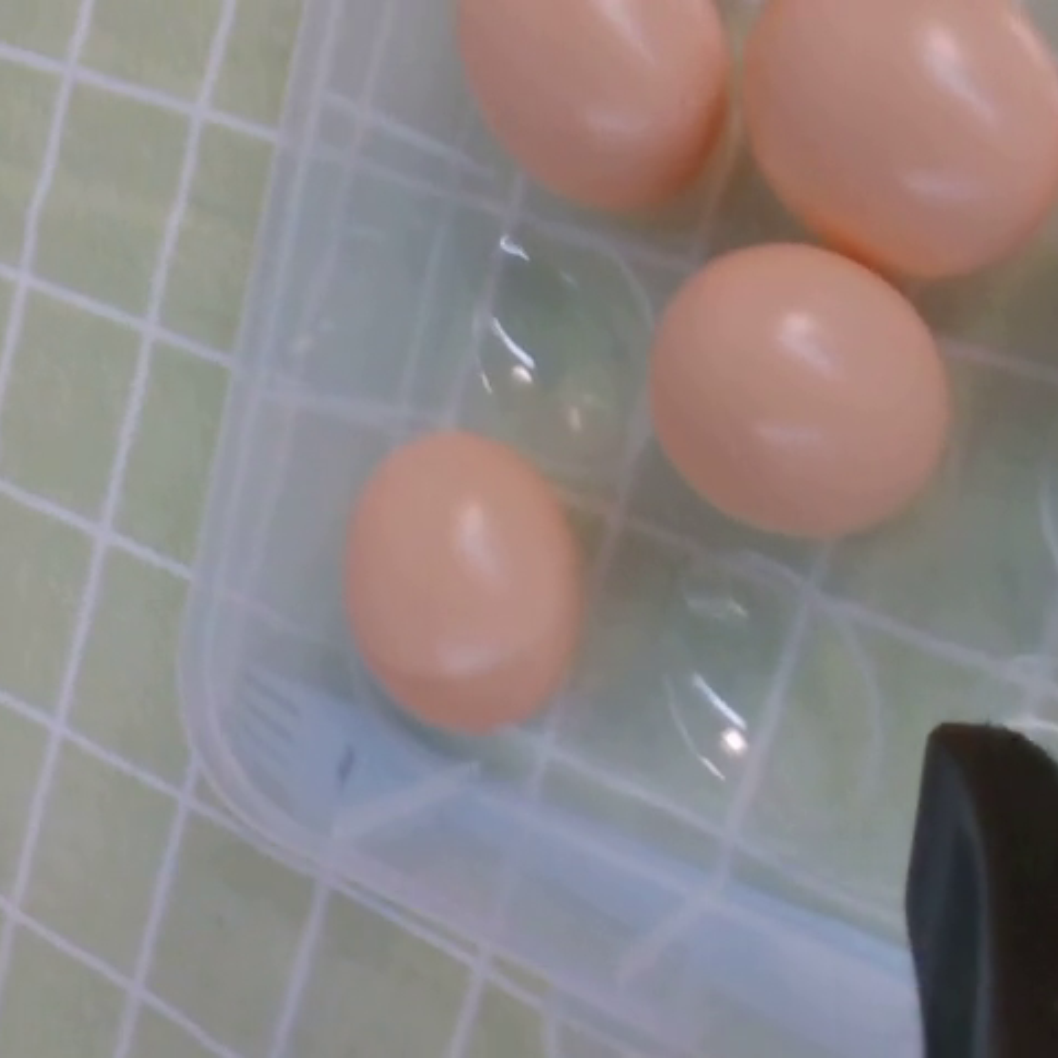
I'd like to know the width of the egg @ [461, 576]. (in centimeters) 4.1 centimeters.
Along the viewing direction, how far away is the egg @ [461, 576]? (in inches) 8.7 inches.
